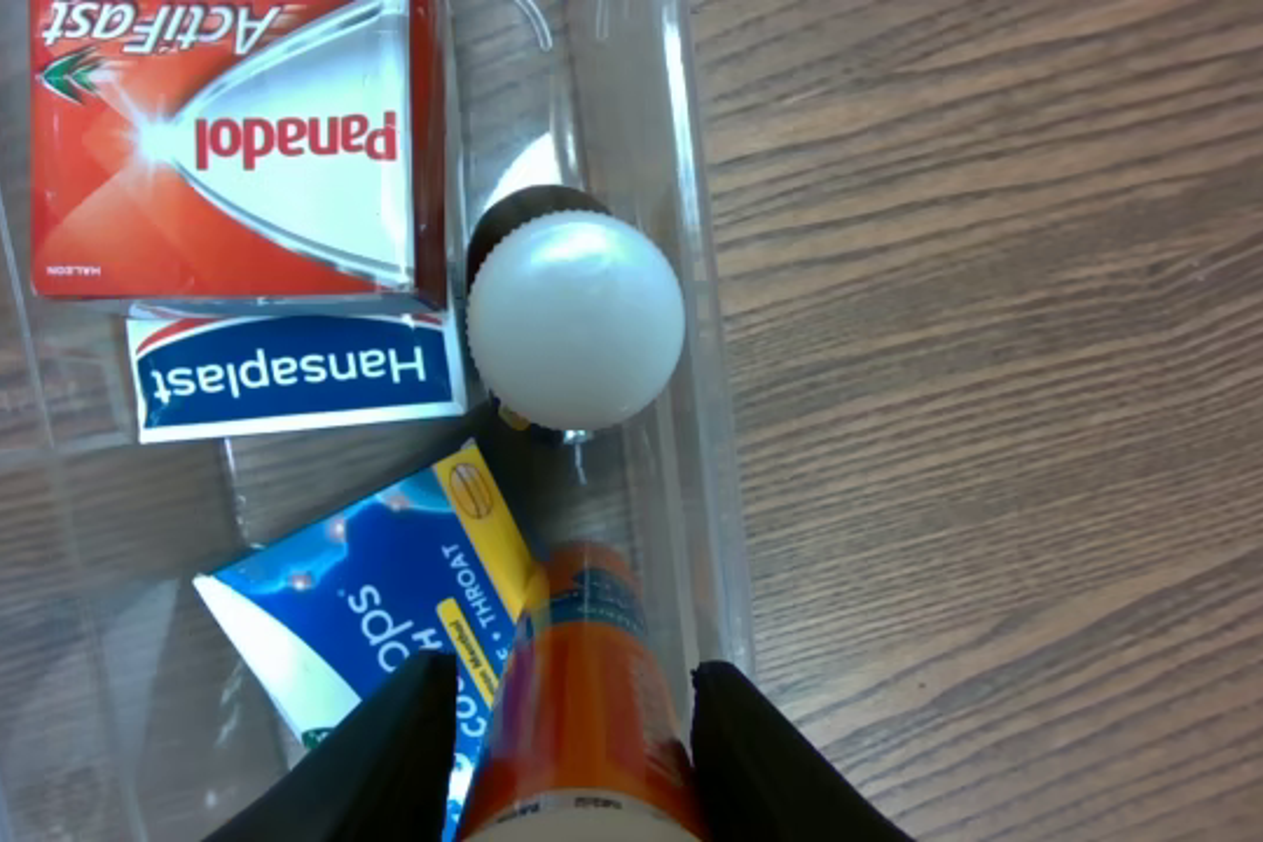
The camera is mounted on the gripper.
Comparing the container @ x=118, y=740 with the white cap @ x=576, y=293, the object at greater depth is the container.
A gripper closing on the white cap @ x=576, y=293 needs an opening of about 3 centimetres.
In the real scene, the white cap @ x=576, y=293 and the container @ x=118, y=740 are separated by 22 centimetres, point to point.
